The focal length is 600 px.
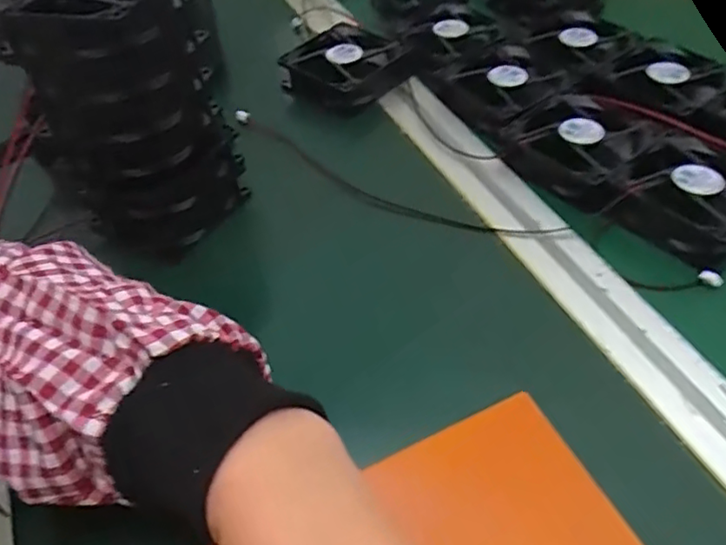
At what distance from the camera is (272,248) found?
46.6 centimetres

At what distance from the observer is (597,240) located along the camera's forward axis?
389mm

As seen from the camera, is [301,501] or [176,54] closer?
[301,501]

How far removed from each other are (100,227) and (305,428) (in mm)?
262

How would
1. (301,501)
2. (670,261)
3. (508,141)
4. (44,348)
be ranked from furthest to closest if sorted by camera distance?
(508,141) → (670,261) → (44,348) → (301,501)

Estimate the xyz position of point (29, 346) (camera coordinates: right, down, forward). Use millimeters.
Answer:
(-123, 27, 222)

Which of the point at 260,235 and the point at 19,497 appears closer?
the point at 19,497

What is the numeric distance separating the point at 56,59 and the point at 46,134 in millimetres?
59

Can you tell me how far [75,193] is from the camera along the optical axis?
1.255 feet

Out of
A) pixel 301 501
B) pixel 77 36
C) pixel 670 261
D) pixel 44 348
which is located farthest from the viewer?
pixel 670 261

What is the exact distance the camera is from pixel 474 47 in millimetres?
496

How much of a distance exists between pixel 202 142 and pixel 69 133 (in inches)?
2.99

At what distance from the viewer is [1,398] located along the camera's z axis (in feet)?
0.76

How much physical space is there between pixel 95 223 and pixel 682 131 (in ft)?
1.31

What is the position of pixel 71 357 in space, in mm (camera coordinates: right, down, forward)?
(-105, 31, 218)

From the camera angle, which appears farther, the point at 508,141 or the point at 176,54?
the point at 508,141

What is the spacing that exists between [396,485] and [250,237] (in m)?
0.23

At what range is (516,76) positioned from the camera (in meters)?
0.46

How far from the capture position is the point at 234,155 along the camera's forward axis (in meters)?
0.39

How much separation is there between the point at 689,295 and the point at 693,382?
99mm

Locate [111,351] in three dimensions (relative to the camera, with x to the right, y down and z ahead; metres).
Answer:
(-0.093, 0.029, 0.223)

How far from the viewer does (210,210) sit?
387mm

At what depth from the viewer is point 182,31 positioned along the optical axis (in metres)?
0.34
